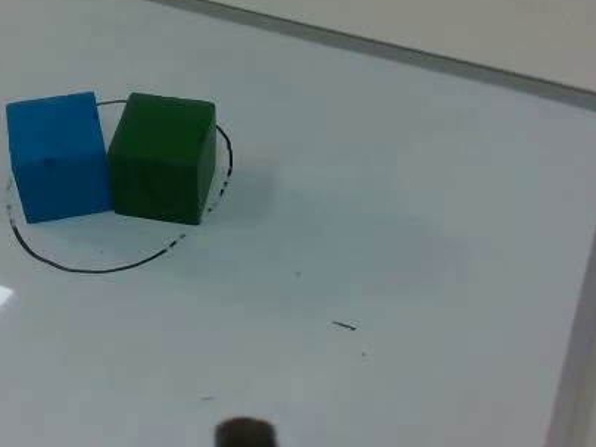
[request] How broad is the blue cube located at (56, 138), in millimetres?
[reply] 48 mm
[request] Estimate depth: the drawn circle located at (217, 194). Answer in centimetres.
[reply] 51.3 cm
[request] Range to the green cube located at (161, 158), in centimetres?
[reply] 46.3 cm
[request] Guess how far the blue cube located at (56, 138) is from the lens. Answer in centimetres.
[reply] 47.4 cm
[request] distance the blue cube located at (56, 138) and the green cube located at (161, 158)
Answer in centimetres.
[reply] 5.8 cm
